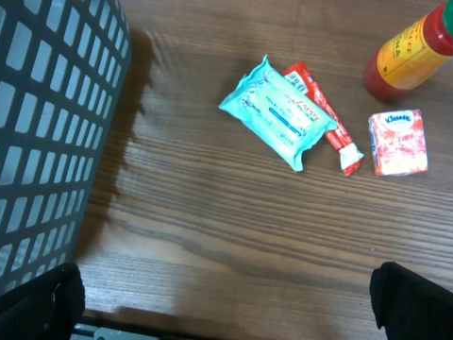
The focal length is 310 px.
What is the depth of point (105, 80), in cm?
31.1
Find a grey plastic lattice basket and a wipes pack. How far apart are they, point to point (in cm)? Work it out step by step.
Grey plastic lattice basket: at (30, 56), depth ~ 19.0 cm
Wipes pack: at (265, 103), depth ~ 35.9 cm
Gap in the image plane ~ 16.6 cm
Depth gap = 35.9 - 19.0 = 16.9 cm
Total distance = sqrt(gap in the image plane**2 + depth gap**2) = sqrt(16.6**2 + 16.9**2) = 23.7 cm
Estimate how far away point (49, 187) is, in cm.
25.6
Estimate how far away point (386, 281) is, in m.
0.093
